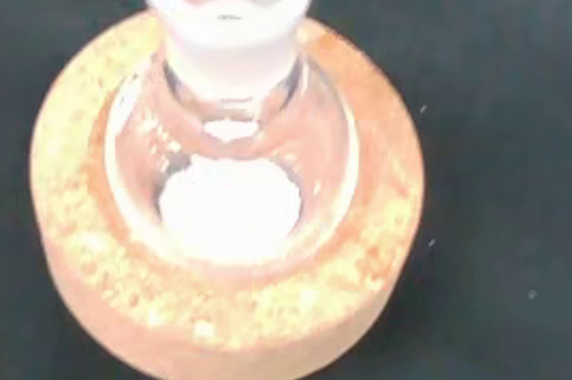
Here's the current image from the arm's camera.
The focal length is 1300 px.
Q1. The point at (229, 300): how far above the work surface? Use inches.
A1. It's 1.1 inches up.

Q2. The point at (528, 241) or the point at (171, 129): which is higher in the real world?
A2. The point at (171, 129) is higher.

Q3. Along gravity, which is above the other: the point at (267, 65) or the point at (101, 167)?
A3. The point at (267, 65) is higher.

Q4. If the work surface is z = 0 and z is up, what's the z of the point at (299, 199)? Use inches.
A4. Its height is 1.2 inches.

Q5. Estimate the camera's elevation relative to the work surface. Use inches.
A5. The camera is at 10.6 inches.

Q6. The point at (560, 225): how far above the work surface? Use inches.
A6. It's 0.0 inches up.

